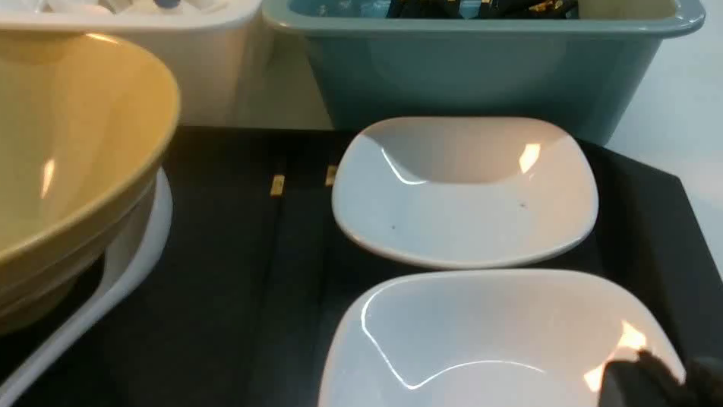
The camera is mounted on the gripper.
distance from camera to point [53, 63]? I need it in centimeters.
36.1 centimetres.
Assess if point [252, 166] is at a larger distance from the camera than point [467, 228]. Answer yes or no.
Yes.
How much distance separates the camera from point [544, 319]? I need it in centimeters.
27.8 centimetres.
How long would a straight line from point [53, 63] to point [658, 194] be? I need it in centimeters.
30.7 centimetres.
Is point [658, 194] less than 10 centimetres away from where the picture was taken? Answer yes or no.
No.
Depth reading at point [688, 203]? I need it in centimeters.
32.4 centimetres.
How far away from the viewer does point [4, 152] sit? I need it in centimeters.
37.1 centimetres.
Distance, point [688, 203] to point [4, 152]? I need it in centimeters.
34.4 centimetres.
